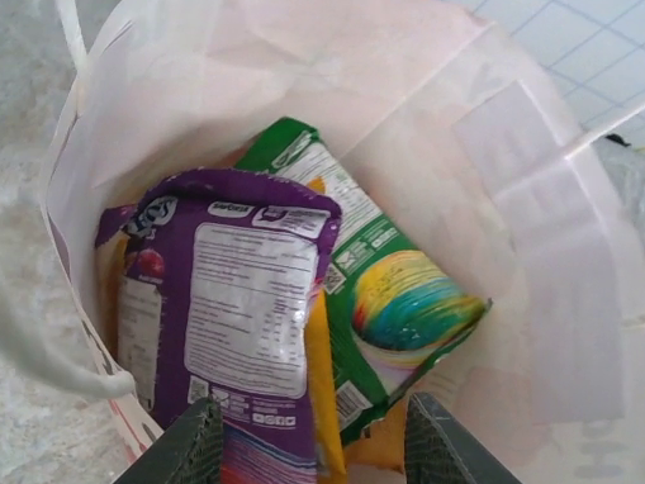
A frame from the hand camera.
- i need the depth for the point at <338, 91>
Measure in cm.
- I'd estimate 25.0 cm.
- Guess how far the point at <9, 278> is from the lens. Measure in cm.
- Depth: 32.4 cm.
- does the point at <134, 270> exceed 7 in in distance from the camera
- Yes.
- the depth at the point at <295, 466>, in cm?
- Its depth is about 19.1 cm.
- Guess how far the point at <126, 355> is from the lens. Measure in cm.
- Roughly 23.0 cm from the viewpoint.
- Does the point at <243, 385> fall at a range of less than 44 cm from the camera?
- Yes.
